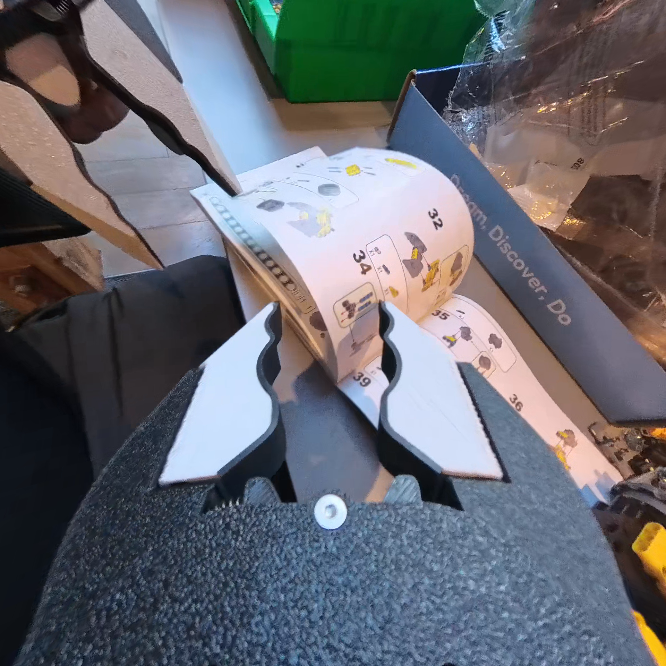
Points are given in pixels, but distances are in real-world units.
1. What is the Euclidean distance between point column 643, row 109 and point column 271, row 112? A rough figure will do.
29 centimeters.
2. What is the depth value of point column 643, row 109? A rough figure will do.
20 centimeters.
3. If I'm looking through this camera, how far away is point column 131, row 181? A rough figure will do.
101 centimeters.
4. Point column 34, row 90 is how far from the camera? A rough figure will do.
14 centimeters.
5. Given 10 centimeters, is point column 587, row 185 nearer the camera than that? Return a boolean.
False
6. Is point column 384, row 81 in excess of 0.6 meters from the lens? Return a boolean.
False
